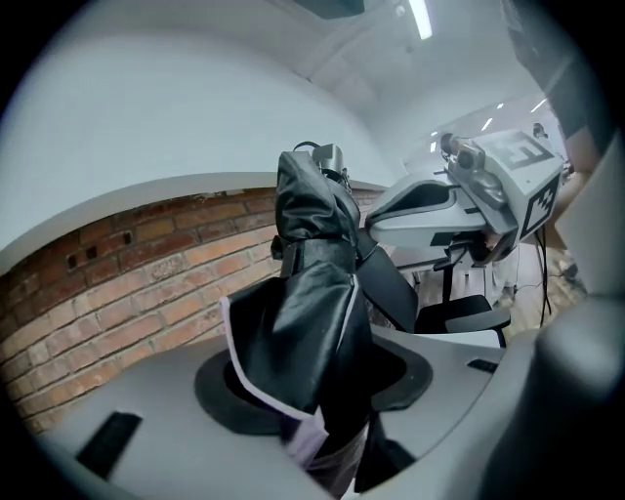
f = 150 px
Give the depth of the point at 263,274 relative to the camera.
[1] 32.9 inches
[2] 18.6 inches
2
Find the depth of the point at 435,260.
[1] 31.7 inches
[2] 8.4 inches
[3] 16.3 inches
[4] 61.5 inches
1
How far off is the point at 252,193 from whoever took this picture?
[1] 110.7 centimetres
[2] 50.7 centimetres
2
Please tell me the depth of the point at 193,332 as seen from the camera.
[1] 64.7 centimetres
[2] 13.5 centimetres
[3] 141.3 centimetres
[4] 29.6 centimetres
4
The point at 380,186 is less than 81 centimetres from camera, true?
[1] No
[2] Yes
1
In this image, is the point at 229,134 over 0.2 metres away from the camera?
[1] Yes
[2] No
1
